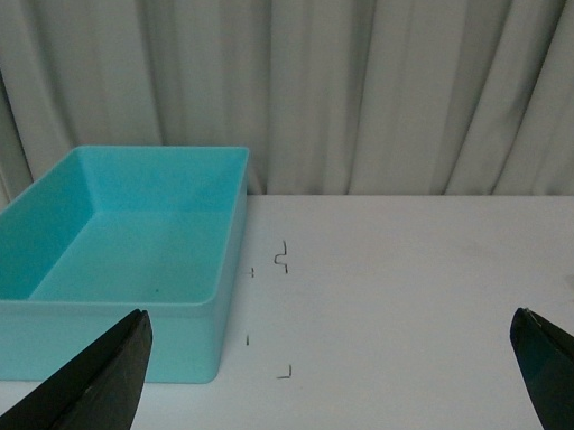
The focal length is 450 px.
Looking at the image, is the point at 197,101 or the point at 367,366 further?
the point at 197,101

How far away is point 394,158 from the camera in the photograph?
0.603 m

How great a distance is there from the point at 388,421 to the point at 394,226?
12.72 inches

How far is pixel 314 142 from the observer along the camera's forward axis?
57.9cm

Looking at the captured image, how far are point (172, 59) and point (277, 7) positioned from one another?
0.468ft

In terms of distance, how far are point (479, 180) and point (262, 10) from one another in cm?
36.8

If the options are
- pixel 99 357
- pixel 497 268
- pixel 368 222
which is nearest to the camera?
pixel 99 357

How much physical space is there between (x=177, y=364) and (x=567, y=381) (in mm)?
342

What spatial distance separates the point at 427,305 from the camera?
488 millimetres

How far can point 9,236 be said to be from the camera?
45.7 centimetres

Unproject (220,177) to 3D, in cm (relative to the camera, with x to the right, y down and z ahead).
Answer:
(-8.7, -4.9, 58.4)

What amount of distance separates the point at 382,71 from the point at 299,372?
35.5 cm

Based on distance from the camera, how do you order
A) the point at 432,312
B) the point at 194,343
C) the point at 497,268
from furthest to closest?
the point at 497,268
the point at 432,312
the point at 194,343

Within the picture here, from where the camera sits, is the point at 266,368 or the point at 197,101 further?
the point at 197,101

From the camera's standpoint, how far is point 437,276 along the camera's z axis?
0.540 meters

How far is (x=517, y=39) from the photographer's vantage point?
52.0 centimetres

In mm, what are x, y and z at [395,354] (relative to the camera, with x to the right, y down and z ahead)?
(103, 134, 427)

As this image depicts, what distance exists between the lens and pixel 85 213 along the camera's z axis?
59.7 centimetres

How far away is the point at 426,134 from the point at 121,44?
1.287 feet

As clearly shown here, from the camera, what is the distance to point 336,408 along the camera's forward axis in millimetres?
375

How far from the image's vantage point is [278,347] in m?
0.427

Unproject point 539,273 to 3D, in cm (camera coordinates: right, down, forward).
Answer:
(31.0, 7.2, 54.7)

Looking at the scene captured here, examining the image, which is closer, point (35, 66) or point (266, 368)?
point (266, 368)
